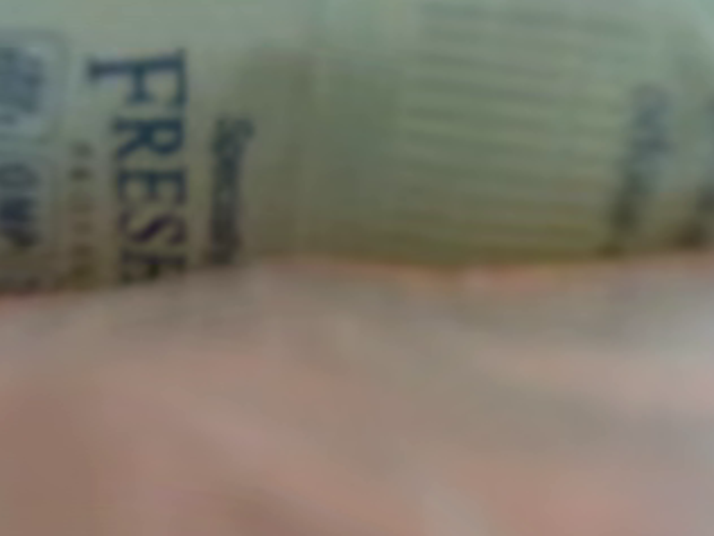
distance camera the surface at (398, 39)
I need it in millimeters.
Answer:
Approx. 138 millimeters.
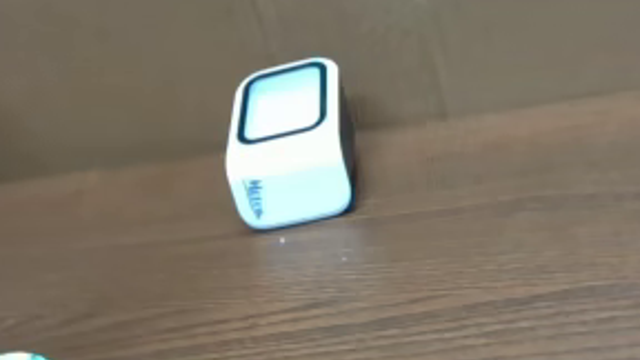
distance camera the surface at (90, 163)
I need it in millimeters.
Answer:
Approx. 818 millimeters.
